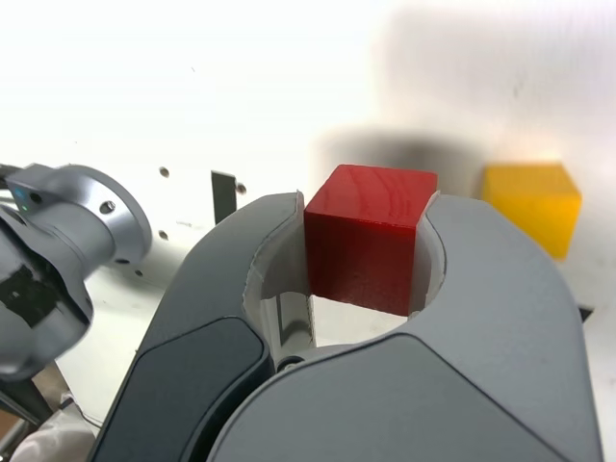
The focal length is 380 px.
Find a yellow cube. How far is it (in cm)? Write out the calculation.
Pixel: (532, 203)
Opposite edges: (499, 163), (575, 225)
Size in the image = sqrt((575 - 499)^2 + (225 - 163)^2) = 98 px
Actual size: about 5.3 cm
Depth = focal length * actual size / size in the image = 380 * 5.3 / 98 = 20.6 cm
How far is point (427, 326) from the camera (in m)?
0.065
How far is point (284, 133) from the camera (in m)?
0.247
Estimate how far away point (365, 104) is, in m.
0.222
